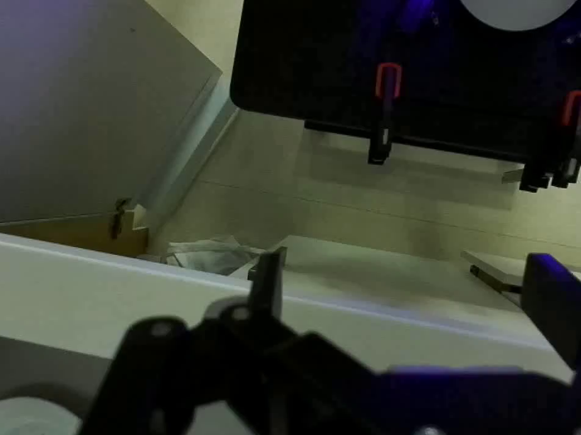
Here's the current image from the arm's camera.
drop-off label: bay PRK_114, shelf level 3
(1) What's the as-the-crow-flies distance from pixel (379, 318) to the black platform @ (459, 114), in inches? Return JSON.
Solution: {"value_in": 10.7}
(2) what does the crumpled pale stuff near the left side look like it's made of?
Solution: it looks like thin paper or plastic.
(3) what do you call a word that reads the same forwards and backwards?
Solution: a palindrome
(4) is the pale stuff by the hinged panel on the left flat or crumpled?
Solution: it's crumpled up.
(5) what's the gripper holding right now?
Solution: nothing that i can see
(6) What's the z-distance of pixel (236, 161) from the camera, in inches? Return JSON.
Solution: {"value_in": 54.3}
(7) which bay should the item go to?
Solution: it should go to bay PRK_114.
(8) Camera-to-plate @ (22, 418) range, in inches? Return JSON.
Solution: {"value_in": 25.1}
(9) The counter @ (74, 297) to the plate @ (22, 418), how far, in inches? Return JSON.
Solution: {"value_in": 11.4}
